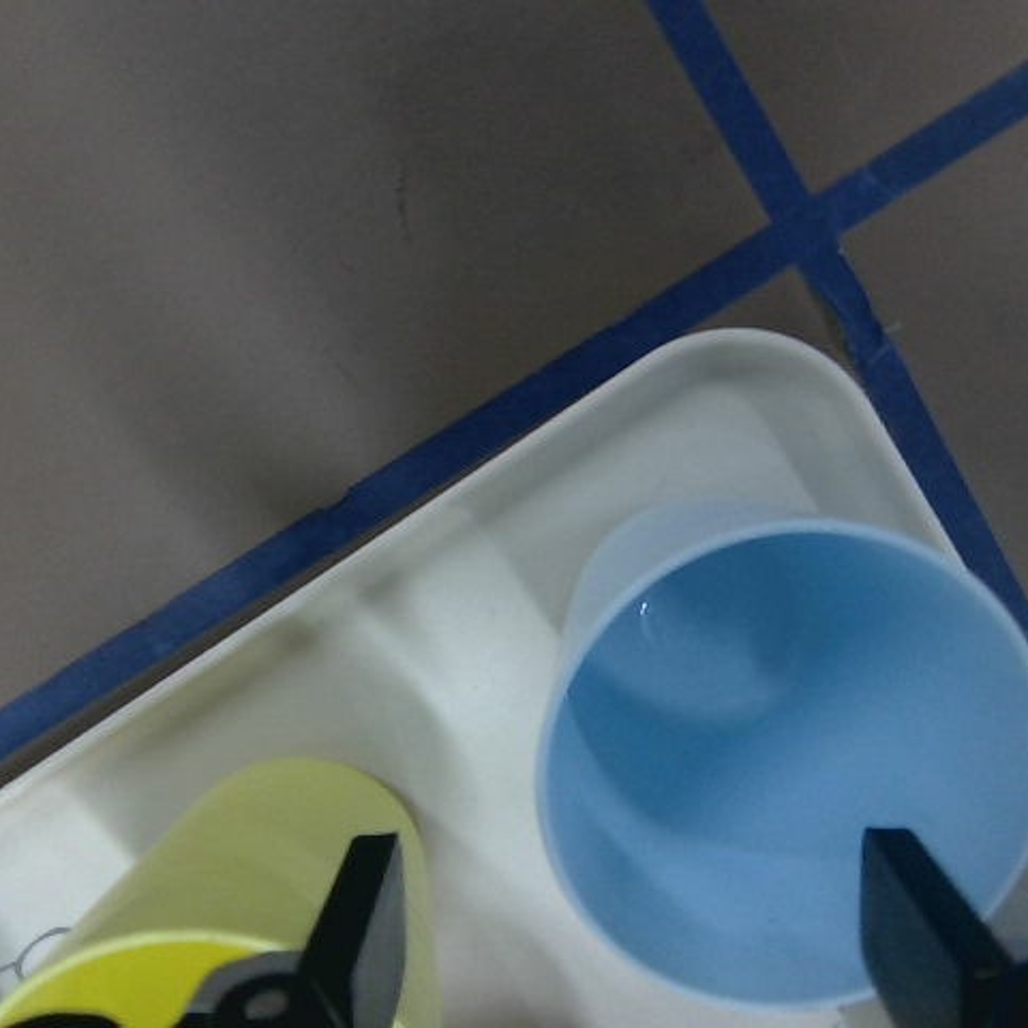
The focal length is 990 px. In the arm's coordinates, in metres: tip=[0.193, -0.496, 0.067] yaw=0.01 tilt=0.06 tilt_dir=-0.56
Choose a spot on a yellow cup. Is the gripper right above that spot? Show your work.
Yellow cup: at (206, 902)
Going straight down, the gripper lands at: (622, 845)
Error right in the image: about -0.066 m
Error up in the image: about 0.000 m
Image right, in the arm's axes = (cos(yaw), sin(yaw)) = (cos(0.01), sin(0.01)) = (1.000, 0.010)
Image up, in the arm's axes = (-sin(yaw), cos(yaw)) = (-0.010, 1.000)
Move = error right * image right + error up * image up = -0.066 * (1.000, 0.010) + 0.000 * (-0.010, 1.000) = (-0.066, -0.001) m
Target = tip + move = (0.193, -0.496) + (-0.066, -0.001) = (0.127, -0.497) m
Length of the move = sqrt((-0.066)^2 + (-0.001)^2) = 0.066 m
Lined up (within 0.02 m)? 0.066 >= 0.02, so no
